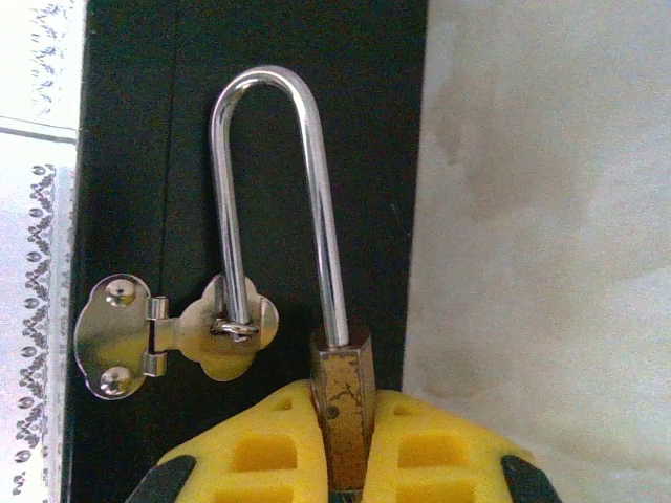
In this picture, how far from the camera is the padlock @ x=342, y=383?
74 mm
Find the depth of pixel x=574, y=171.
85 mm
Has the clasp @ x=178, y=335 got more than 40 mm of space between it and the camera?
Yep
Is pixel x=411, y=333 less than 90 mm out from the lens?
Nope
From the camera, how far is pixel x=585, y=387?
82 mm
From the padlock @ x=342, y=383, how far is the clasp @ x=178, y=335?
34 mm
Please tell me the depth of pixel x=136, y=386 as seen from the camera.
80 mm
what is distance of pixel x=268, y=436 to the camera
71 mm
